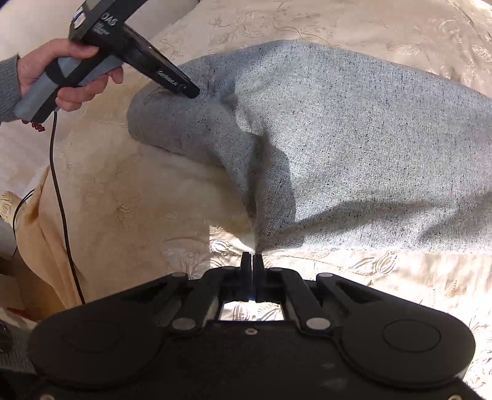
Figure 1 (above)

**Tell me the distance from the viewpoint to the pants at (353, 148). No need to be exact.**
Approx. 17 cm

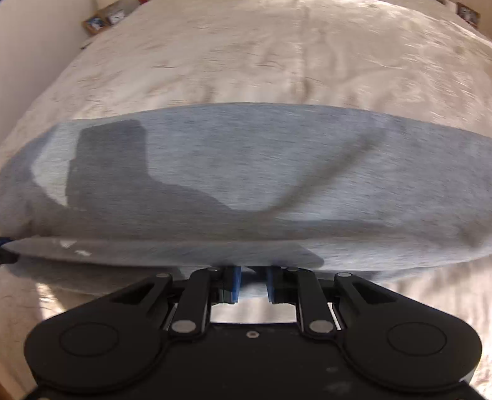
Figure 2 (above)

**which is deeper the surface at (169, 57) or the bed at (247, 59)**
The surface at (169, 57)

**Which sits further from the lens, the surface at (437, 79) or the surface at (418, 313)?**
The surface at (437, 79)

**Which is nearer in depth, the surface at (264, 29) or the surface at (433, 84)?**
The surface at (433, 84)

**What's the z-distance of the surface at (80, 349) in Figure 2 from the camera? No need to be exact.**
Approx. 4 cm

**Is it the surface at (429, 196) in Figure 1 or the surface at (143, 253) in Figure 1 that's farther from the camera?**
The surface at (143, 253) in Figure 1

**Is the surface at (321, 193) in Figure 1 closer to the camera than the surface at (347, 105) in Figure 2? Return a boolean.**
True

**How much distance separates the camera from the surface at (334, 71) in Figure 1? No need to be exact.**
Approx. 19 cm

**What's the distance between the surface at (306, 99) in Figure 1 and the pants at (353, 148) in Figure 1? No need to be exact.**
Approx. 7 cm

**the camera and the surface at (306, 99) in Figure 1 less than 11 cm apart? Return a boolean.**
False

